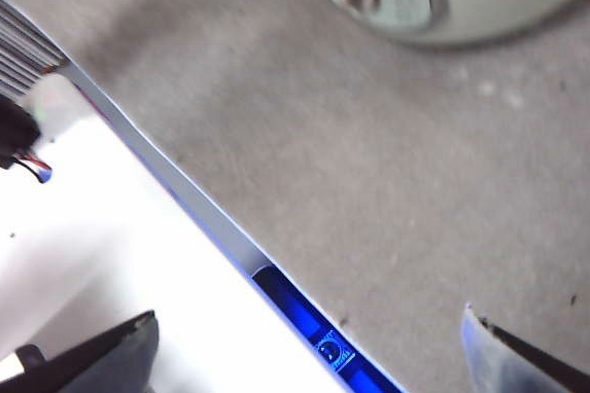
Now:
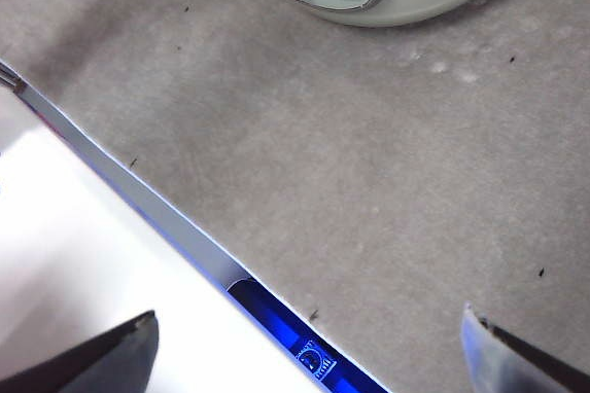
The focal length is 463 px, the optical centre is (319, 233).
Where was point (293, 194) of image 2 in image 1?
[333, 202]
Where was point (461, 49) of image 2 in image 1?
[510, 72]
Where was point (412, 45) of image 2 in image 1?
[462, 66]
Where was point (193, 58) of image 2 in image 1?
[244, 61]
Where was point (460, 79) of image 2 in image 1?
[508, 102]
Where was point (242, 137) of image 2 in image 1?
[287, 142]
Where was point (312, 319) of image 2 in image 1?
[342, 324]
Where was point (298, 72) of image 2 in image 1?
[345, 82]
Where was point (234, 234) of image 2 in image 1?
[272, 235]
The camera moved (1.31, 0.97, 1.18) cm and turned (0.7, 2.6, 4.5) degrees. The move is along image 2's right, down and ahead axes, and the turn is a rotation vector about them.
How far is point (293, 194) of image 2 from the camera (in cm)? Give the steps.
In image 1: (333, 202)
Lens distortion: small
Corrected for the turn = (333, 202) rotated by (-0.7, -2.6, -4.5) degrees = (310, 208)
Shift in x = 310 - 293 = 17 px
Pixels from centre = 310 - 319 = -9 px
Depth = (focal length · move right - pixels from centre · move ahead) / shift = (463 · 1.31 - (-9) · 1.18) / 17 = (606.53 - (-10.62)) / 17 = 617.15 / 17 = 36.3 cm
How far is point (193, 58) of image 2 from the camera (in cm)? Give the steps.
In image 1: (244, 61)
Lens distortion: small
Corrected for the turn = (244, 61) rotated by (-0.7, -2.6, -4.5) degrees = (210, 73)
Shift in x = 210 - 193 = 17 px
Pixels from centre = 210 - 319 = -109 px
Depth = (focal length · move right - pixels from centre · move ahead) / shift = (463 · 1.31 - (-109) · 1.18) / 17 = (606.53 - (-128.62)) / 17 = 735.15 / 17 = 43.2 cm
